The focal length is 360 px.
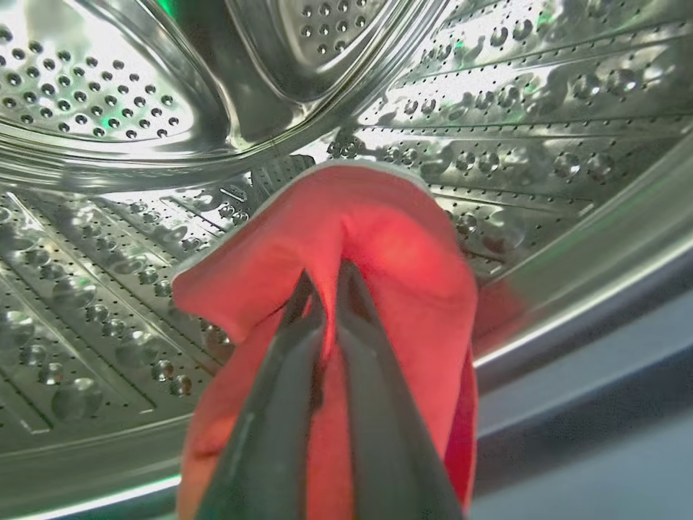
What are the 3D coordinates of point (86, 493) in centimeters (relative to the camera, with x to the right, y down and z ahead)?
(-9.0, 8.1, 11.9)

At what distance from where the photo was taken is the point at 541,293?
0.397 feet

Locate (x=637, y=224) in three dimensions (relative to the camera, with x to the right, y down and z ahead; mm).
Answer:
(89, -11, 109)

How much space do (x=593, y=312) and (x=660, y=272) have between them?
0.80 inches

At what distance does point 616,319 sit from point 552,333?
0.02m

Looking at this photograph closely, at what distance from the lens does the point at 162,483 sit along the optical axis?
12.6cm

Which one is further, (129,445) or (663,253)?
(129,445)

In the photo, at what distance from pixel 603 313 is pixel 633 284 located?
0.01m

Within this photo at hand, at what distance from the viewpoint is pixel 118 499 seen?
0.12m

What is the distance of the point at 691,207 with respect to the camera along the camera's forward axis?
0.10 m

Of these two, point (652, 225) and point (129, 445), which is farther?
point (129, 445)

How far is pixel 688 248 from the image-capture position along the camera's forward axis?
0.10 metres

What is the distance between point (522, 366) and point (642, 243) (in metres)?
0.05

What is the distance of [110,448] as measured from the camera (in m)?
0.13

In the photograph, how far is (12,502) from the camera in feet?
0.36

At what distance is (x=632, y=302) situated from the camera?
103 millimetres
